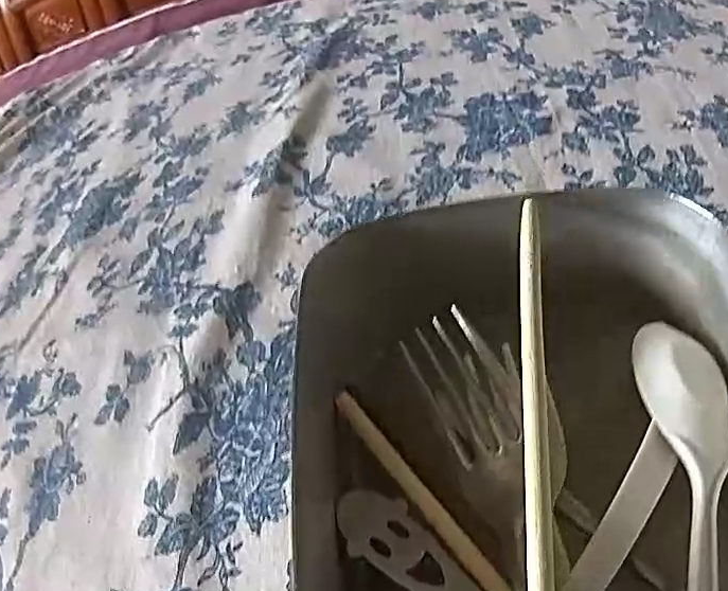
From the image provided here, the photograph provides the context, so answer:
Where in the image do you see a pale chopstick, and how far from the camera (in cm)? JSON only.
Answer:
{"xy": [537, 427], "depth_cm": 13.7}

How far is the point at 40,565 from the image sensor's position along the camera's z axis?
0.674ft

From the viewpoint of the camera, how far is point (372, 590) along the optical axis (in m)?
0.16

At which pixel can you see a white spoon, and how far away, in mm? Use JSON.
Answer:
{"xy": [689, 406], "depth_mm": 158}

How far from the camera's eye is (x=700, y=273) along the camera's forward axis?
0.18 metres

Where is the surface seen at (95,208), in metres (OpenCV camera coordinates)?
(-0.159, -0.058, 0.361)

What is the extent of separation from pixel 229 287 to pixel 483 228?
12.2cm

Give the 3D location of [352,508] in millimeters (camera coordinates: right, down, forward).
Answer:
(-4, 56, 167)

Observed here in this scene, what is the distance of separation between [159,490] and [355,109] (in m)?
0.24

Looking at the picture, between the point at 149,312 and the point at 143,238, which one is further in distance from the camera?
the point at 143,238

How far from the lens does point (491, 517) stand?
16.3 cm

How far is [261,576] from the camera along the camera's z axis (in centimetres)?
18.2

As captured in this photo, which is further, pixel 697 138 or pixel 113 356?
pixel 697 138

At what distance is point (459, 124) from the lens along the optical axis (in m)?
0.33

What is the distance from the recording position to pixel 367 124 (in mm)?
350

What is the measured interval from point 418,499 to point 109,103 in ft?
1.45

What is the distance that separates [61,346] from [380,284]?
6.58 inches

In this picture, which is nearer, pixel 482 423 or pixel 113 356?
pixel 482 423

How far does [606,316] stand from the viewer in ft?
0.69
